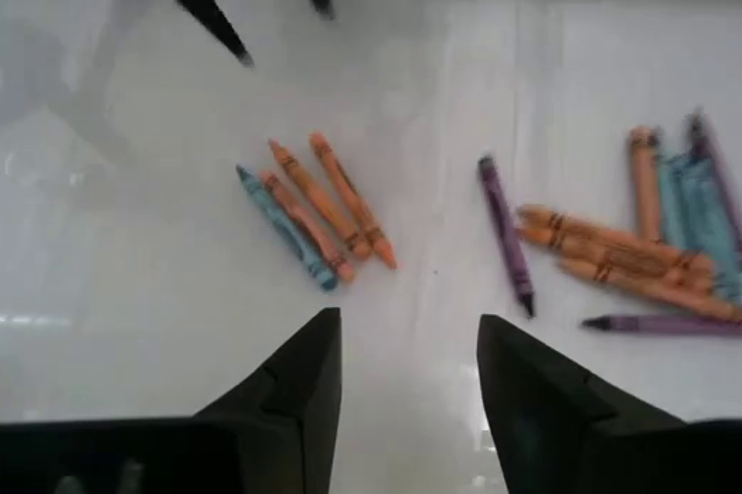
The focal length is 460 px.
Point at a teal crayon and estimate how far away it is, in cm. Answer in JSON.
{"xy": [322, 273], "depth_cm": 23.7}
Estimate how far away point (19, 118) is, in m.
0.297
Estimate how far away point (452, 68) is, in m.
0.285
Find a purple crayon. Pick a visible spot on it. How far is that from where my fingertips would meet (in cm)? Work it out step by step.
Where the fingertips would meet: at (411, 332), depth: about 10.9 cm
Purple crayon: at (507, 235), depth: about 23.7 cm
Forward = object depth - fingertip depth = 23.7 - 10.9 = 12.8 cm
Right of the fingertips: about 6.2 cm
Down from the fingertips: about -2.8 cm
Total distance = sqrt(forward^2 + right^2 + down^2) = sqrt(12.8^2 + 6.2^2 + (-2.8)^2) = 14.5 cm
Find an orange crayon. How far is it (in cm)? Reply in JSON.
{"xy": [356, 204], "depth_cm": 24.8}
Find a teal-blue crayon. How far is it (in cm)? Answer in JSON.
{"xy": [708, 225], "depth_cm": 22.6}
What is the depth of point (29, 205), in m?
0.274
